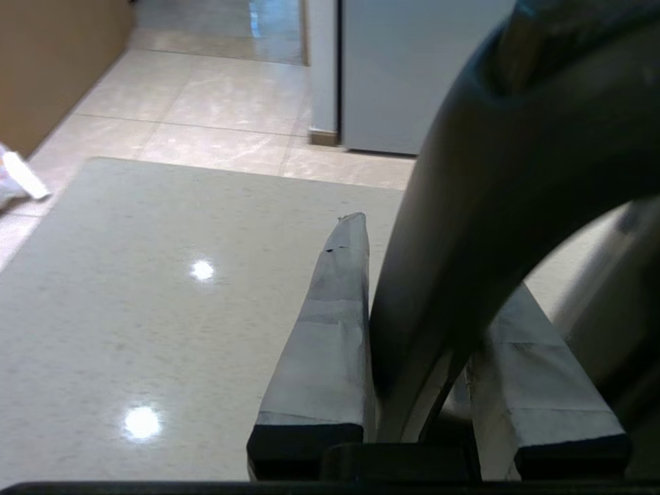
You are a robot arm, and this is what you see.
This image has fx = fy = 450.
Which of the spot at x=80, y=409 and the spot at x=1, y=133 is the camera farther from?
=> spot at x=1, y=133
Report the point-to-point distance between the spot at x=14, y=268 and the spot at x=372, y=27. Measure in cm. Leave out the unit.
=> 121
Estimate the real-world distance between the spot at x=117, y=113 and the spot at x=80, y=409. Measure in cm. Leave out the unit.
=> 186
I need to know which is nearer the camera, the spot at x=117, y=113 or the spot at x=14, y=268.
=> spot at x=14, y=268
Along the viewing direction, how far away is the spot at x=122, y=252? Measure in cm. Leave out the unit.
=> 47
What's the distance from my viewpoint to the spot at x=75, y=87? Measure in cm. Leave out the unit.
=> 186
